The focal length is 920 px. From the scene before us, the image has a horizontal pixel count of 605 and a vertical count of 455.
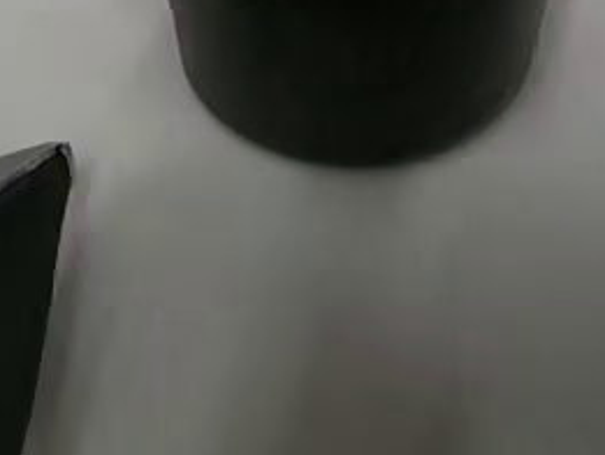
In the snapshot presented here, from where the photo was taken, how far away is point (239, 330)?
0.099 meters

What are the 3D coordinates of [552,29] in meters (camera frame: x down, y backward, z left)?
(-0.026, -0.119, -0.033)

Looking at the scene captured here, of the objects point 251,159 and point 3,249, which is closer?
point 3,249

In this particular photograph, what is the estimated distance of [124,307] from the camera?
101 mm

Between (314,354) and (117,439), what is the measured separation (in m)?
0.021

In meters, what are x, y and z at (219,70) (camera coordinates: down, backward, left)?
(-0.018, -0.106, 0.010)

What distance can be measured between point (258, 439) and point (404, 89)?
40 millimetres

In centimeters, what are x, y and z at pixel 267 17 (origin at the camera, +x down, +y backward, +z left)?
(-2.2, -9.3, 0.4)

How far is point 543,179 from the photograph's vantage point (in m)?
0.107

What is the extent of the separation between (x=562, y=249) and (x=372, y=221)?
0.021 m

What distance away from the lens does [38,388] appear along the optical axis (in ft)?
0.315

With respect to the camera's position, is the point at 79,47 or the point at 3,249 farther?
the point at 79,47

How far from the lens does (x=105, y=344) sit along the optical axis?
9.8cm

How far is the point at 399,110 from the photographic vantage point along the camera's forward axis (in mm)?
104

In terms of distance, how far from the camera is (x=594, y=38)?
117 mm

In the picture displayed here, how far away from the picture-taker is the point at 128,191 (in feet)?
0.358

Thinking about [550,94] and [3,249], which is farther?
[550,94]

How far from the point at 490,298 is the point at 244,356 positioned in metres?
0.027

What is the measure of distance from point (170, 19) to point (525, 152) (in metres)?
0.051

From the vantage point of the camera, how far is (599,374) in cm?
9.4

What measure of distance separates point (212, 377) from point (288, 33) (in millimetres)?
36
